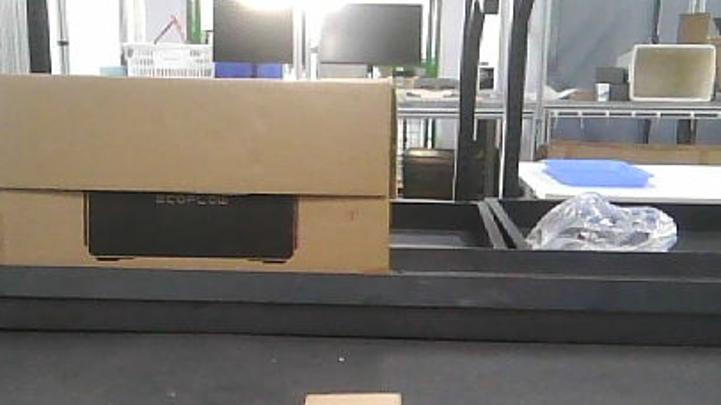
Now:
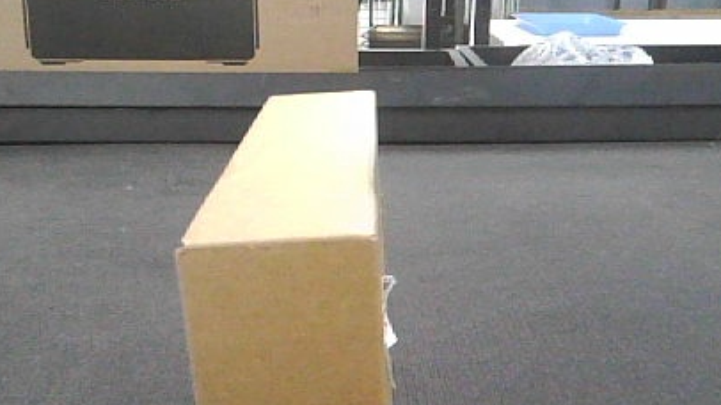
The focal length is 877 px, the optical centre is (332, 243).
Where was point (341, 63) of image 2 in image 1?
[373, 263]
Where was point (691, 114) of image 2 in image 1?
[707, 322]
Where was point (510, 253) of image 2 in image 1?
out of view
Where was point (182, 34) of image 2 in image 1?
[227, 234]
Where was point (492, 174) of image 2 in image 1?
[514, 385]
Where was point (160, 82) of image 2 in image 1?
[205, 280]
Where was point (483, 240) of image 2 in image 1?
out of view
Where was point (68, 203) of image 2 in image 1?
out of view
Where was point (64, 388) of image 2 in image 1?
out of view
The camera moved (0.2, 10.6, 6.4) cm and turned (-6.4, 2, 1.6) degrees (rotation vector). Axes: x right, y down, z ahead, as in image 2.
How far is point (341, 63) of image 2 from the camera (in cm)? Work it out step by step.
Same point in image 1: (373, 263)
Lens distortion: small
Corrected for the turn = (373, 263) rotated by (6.4, -2, -1.6) degrees = (342, 164)
Shift in y = 164 - 63 = 101 px
Pixels from centre = 164 - 243 = -79 px
Depth = (focal length × move down - pixels from centre × move ahead) / shift = (877 × 10.6 - (-79) × 6.4) / 101 = (9296.2 - (-505.6)) / 101 = 9801.8 / 101 = 97.0 cm
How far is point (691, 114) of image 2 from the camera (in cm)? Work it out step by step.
Same point in image 1: (707, 322)
Lens distortion: small
Corrected for the turn = (707, 322) rotated by (6.4, -2, -1.6) degrees = (671, 214)
Shift in y = 214 - 114 = 100 px
Pixels from centre = 214 - 243 = -29 px
Depth = (focal length × move down - pixels from centre × move ahead) / shift = (877 × 10.6 - (-29) × 6.4) / 100 = (9296.2 - (-185.6)) / 100 = 9481.8 / 100 = 94.8 cm
